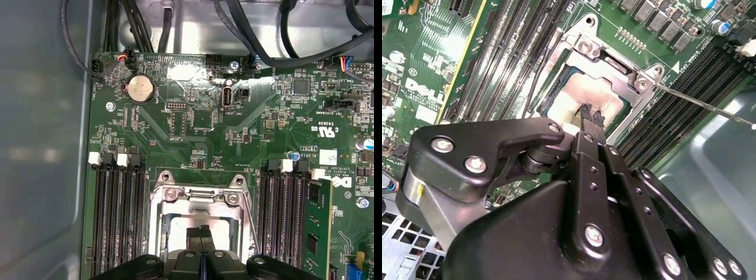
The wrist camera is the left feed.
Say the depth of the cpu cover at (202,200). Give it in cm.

Close to 17.0 cm.

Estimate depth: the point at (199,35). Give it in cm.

Close to 19.5 cm.

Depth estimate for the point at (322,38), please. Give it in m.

The point at (322,38) sits about 0.190 m away.

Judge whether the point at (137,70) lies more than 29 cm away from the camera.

no

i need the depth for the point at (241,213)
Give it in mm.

That's 171 mm.

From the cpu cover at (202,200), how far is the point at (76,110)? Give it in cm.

Just about 11.2 cm.

